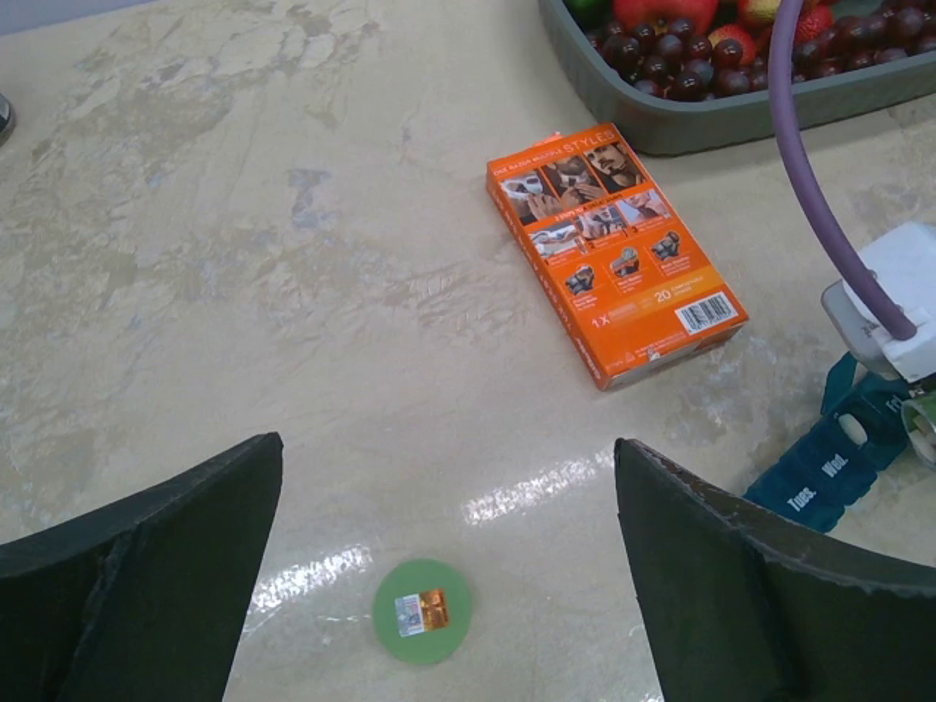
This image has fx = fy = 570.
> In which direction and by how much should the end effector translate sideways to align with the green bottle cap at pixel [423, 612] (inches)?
Left: 0.7 inches
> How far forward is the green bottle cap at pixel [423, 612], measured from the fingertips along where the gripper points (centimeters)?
1.3 centimeters
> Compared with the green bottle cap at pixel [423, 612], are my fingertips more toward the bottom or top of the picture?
Top
